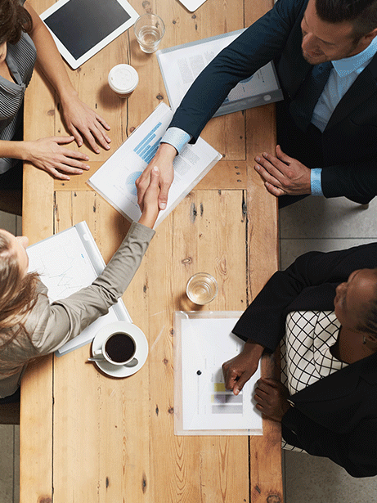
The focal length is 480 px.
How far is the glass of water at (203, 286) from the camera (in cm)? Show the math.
Opposite edges: (201, 272), (201, 305)
Physical span ≈ 9.6 cm
Span in pixels = 305 - 272 = 33 px
Distance from the camera = focal length · physical span / span in pixels = 480 · 9.6 / 33 = 139.6 cm
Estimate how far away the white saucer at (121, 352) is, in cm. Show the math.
Opposite edges: (91, 349), (148, 349)
Physical span ≈ 16.0 cm
Span in pixels = 148 - 91 = 57 px
Distance from the camera = focal length · physical span / span in pixels = 480 · 16.0 / 57 = 134.7 cm
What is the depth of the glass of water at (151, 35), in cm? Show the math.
Opposite edges: (149, 13), (149, 53)
Physical span ≈ 13.1 cm
Span in pixels = 53 - 13 = 40 px
Distance from the camera = focal length · physical span / span in pixels = 480 · 13.1 / 40 = 157.2 cm
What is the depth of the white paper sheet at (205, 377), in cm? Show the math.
Opposite edges: (217, 311), (217, 434)
Physical span ≈ 34.8 cm
Span in pixels = 434 - 311 = 123 px
Distance from the camera = focal length · physical span / span in pixels = 480 · 34.8 / 123 = 135.8 cm
